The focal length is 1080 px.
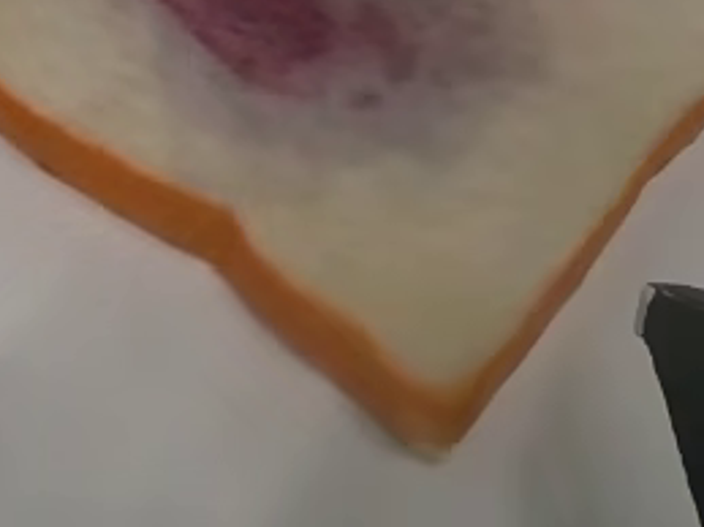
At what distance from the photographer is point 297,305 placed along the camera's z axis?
133 millimetres

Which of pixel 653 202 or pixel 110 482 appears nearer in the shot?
pixel 110 482

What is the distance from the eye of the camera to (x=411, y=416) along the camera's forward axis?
0.13 meters

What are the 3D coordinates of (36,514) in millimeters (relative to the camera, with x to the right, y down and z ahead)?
(-37, 30, 123)

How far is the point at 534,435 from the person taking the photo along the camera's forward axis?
13.4 cm

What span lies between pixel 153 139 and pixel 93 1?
0.096ft

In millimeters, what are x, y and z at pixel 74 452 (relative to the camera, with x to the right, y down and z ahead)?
(-34, 23, 128)

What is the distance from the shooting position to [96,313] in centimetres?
14.0

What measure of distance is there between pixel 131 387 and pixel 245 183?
0.03 meters

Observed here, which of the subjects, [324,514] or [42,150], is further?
[42,150]

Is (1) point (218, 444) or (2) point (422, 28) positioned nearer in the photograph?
(1) point (218, 444)

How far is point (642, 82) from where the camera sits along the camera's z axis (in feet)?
0.50

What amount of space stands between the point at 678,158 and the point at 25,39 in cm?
9.5

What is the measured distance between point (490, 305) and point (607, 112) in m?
0.04

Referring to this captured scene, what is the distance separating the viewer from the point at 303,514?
12.6 centimetres

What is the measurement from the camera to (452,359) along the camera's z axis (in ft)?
0.41

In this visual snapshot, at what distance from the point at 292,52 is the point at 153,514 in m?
0.07

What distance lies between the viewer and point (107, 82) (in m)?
0.15

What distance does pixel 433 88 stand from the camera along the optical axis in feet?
0.49

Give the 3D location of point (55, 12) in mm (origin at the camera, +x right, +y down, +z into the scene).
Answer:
(-44, -37, 155)

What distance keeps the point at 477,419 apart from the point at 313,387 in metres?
0.02
